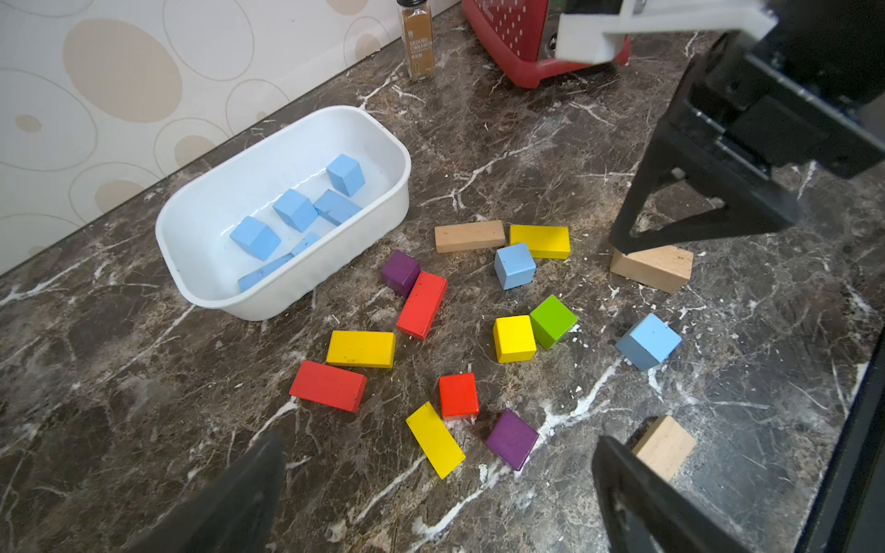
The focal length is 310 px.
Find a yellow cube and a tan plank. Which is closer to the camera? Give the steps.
Yellow cube: at (514, 337), depth ≈ 26.5 cm
Tan plank: at (480, 235), depth ≈ 33.5 cm
Compare the depths: 26.5 < 33.5
Answer: yellow cube
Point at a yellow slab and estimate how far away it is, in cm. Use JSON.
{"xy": [440, 448], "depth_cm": 24.6}
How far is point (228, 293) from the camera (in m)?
0.34
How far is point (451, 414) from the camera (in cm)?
24.1
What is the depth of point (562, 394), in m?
0.27
